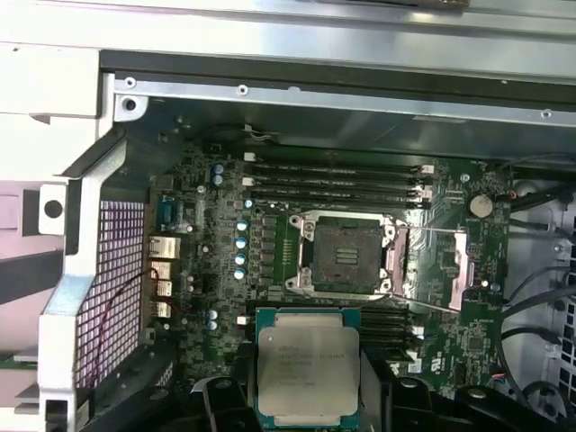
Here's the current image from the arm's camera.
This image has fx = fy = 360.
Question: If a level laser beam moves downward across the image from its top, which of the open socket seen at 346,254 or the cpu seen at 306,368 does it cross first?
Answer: the open socket

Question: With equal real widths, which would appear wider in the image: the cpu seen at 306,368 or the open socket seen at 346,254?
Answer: the cpu

